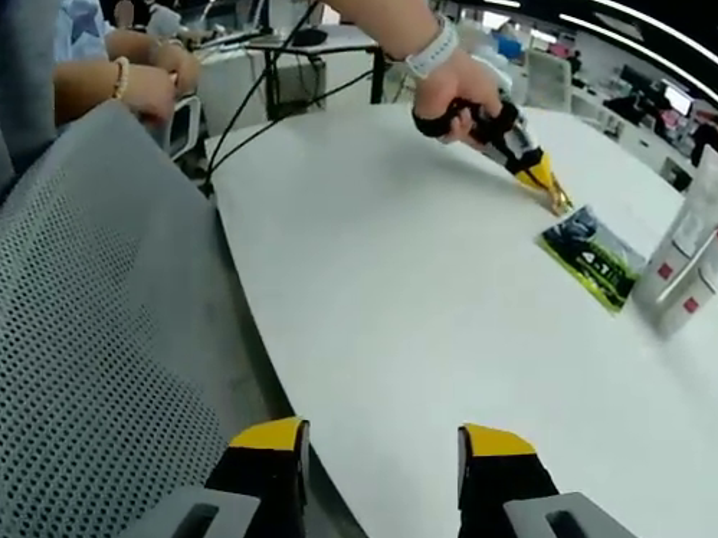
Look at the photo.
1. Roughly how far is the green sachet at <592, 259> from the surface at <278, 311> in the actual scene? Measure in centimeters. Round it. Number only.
31
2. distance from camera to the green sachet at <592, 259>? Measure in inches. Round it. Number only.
10
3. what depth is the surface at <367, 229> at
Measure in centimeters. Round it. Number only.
27
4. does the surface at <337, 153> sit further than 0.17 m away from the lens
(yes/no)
yes
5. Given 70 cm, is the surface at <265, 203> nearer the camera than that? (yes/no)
yes
